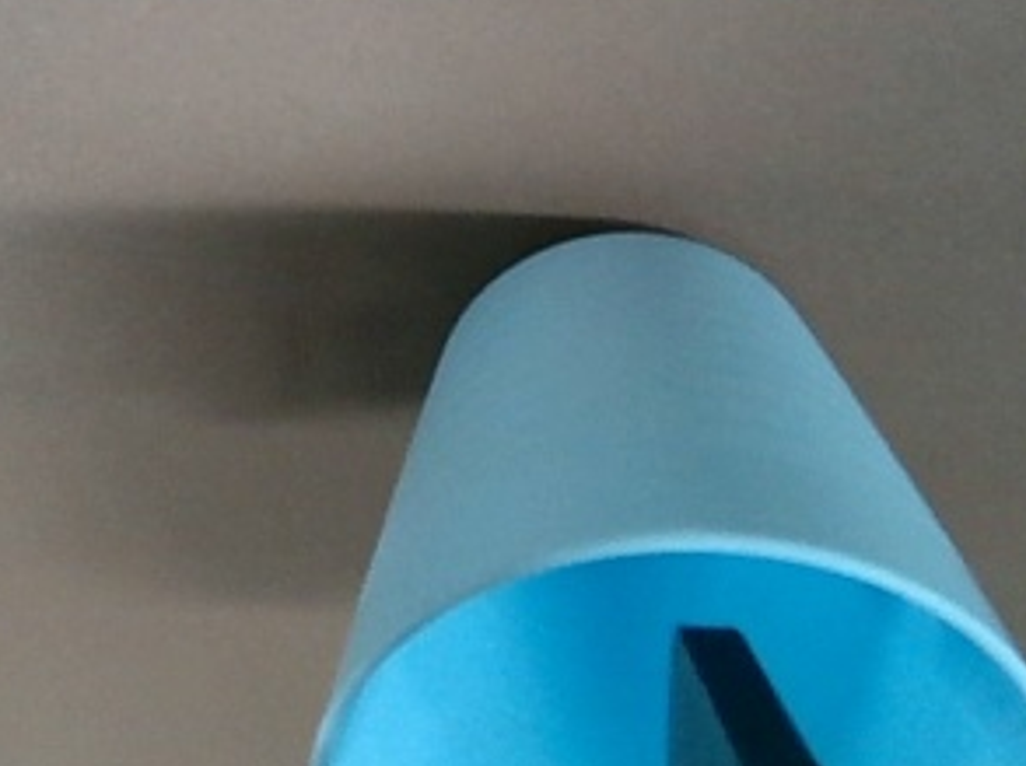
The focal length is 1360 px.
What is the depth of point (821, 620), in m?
0.187
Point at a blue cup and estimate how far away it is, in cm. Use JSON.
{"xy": [646, 459], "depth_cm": 13.6}
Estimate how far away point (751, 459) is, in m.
0.136
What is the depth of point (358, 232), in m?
0.206
